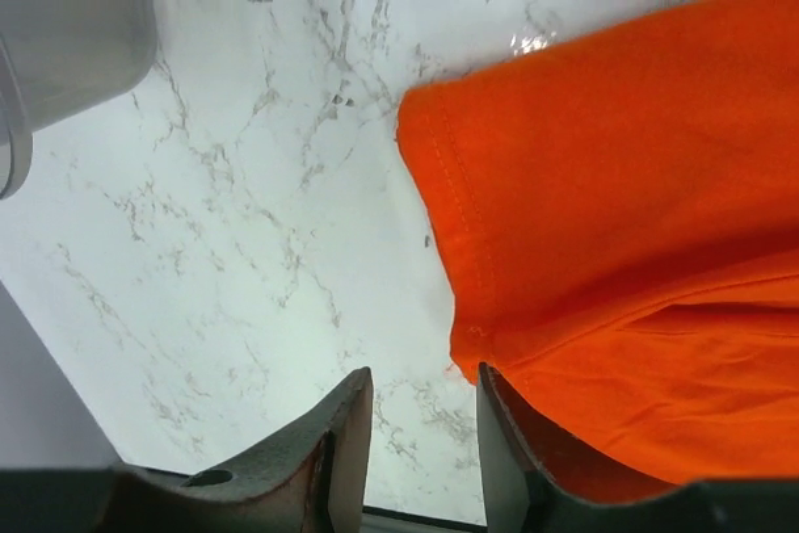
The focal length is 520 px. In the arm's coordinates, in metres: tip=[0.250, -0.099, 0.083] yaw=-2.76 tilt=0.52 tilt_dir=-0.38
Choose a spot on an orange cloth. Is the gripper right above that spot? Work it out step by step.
Orange cloth: at (627, 184)
Going straight down, the gripper lands at: (487, 286)
Error right in the picture ~ 0.044 m
Error up in the picture ~ 0.044 m
Picture right, in the arm's axes = (cos(yaw), sin(yaw)) = (cos(-2.76), sin(-2.76)) = (-0.928, -0.372)
Picture up, in the arm's axes = (-sin(yaw), cos(yaw)) = (0.372, -0.928)
Move = error right * picture right + error up * picture up = 0.044 * (-0.928, -0.372) + 0.044 * (0.372, -0.928) = (-0.024, -0.057) m
Goal = tip + move = (0.250, -0.099) + (-0.024, -0.057) = (0.226, -0.156) m
Distance to move = sqrt((-0.024)**2 + (-0.057)**2) = 0.062 m
Lined up (within 0.02 m)? 0.062 >= 0.02, so no
